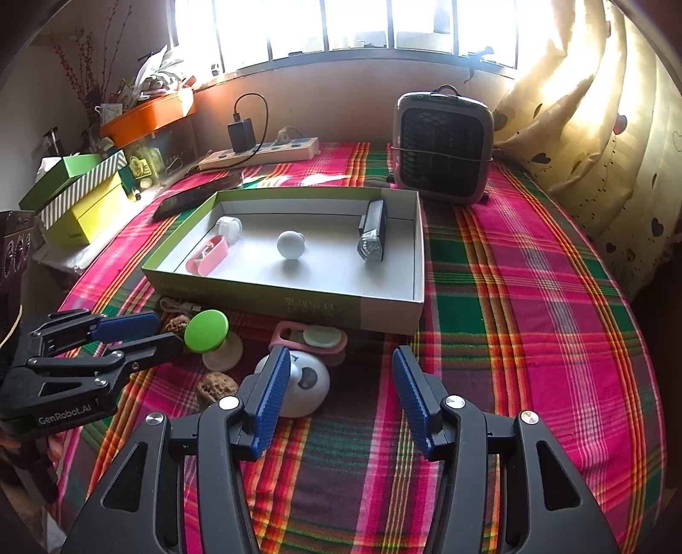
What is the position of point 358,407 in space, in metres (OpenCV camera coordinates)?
(0.012, 0.071, 0.142)

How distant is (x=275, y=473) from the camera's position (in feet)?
0.380

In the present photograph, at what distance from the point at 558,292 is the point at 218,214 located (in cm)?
38.9

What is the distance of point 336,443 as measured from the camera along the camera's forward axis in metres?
0.128

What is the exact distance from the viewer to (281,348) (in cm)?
11.2

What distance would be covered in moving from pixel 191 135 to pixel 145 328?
2.098 feet

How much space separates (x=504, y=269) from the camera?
0.694ft

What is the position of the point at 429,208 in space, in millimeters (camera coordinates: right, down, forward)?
(105, -91, 286)

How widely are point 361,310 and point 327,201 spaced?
0.154 metres

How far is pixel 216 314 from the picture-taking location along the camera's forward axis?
16.0cm

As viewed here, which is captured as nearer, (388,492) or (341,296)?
(388,492)

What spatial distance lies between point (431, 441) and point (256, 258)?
21.9cm

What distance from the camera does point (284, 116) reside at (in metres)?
0.522

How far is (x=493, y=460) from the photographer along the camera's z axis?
0.349ft

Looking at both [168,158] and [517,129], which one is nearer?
[517,129]

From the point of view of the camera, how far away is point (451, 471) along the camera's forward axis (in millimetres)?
49

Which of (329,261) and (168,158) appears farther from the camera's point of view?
(168,158)
